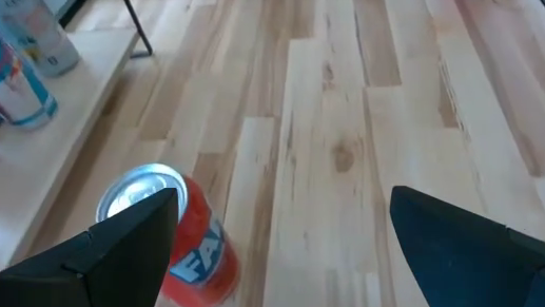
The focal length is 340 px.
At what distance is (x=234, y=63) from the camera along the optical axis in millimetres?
460

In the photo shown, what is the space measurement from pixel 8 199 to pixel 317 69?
1.180 feet

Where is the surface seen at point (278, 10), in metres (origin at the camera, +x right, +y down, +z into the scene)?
(0.009, -0.223, 0.527)

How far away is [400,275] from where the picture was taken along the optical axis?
27.0 centimetres

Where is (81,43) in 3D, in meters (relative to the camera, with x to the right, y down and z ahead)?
(-0.267, -0.153, 0.459)

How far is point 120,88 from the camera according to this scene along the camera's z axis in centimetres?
46.2

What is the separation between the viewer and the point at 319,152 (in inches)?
13.79

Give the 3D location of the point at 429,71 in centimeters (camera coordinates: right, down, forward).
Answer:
(18.1, -9.5, 40.0)

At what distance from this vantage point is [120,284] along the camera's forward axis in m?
0.070

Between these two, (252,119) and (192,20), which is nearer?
(252,119)

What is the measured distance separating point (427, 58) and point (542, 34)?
137 mm

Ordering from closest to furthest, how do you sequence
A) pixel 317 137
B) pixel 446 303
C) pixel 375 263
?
pixel 446 303, pixel 375 263, pixel 317 137

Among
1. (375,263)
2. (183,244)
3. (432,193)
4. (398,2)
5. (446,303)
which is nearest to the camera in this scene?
(446,303)

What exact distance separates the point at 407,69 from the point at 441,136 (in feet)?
0.347

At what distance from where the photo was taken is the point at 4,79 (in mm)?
313

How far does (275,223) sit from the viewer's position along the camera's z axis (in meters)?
0.310

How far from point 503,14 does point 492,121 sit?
194 mm

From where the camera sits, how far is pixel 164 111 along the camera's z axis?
1.380 ft

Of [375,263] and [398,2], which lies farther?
[398,2]

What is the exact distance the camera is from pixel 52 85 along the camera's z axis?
1.337 feet

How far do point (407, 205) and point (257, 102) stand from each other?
322mm

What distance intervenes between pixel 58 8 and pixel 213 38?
34.3cm

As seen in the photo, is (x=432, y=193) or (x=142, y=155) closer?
(x=432, y=193)
